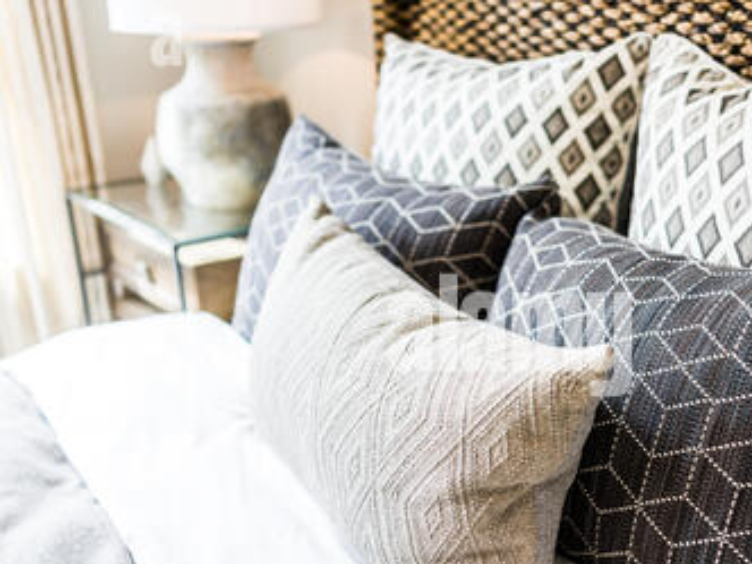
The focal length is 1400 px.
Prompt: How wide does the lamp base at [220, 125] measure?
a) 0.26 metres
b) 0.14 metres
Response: a) 0.26 metres

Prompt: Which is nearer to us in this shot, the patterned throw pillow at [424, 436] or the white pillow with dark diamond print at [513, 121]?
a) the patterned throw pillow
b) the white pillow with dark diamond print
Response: a) the patterned throw pillow

